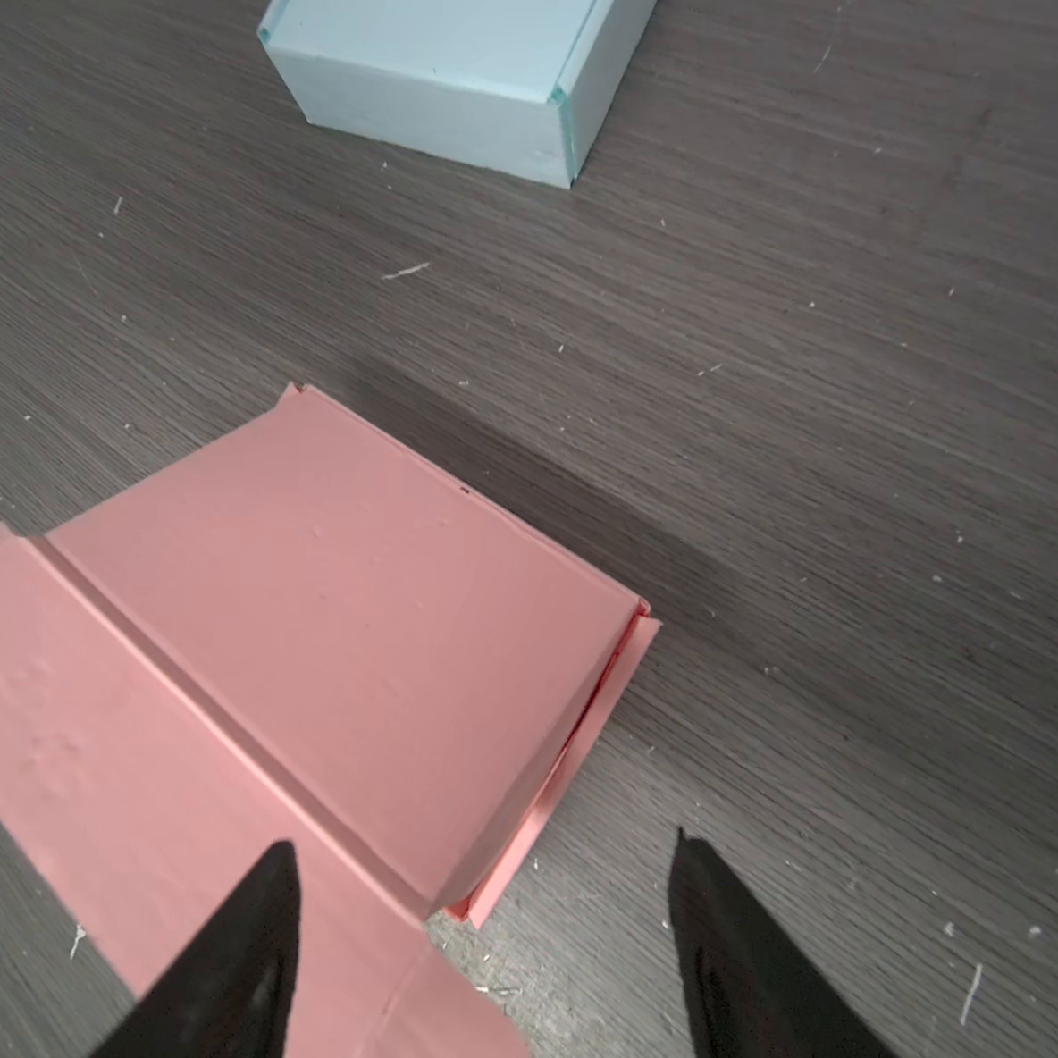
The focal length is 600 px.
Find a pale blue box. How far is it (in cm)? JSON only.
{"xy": [466, 72], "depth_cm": 23.3}
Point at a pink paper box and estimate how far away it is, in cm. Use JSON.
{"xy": [298, 650], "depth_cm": 15.4}
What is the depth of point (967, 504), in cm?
19.7
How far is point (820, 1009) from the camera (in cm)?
6.2
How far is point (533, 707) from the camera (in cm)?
15.2
